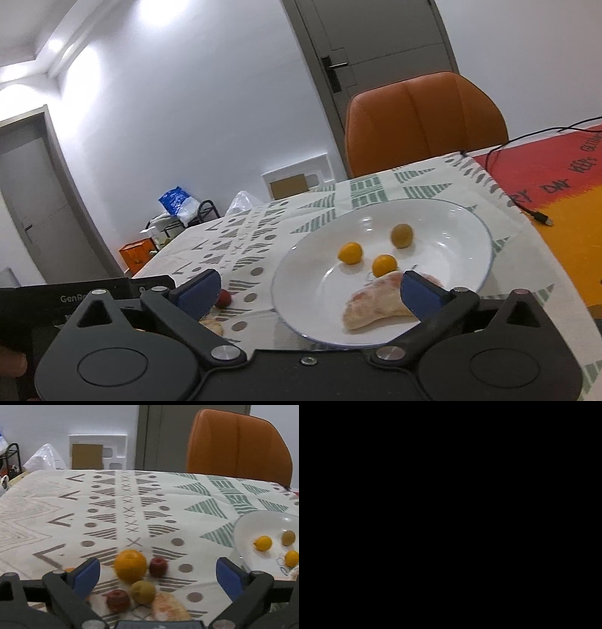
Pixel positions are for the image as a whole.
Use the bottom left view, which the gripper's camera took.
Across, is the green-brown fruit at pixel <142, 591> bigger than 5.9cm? nope
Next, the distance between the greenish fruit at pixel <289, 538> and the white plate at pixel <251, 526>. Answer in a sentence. The distance separating the greenish fruit at pixel <289, 538> and the white plate at pixel <251, 526> is roughly 7.1cm.
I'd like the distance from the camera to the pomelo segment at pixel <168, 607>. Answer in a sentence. The pomelo segment at pixel <168, 607> appears at a camera distance of 20.0cm.
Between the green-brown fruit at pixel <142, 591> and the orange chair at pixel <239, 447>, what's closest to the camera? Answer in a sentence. Looking at the green-brown fruit at pixel <142, 591> and the orange chair at pixel <239, 447>, what sits nearer the lens is the green-brown fruit.
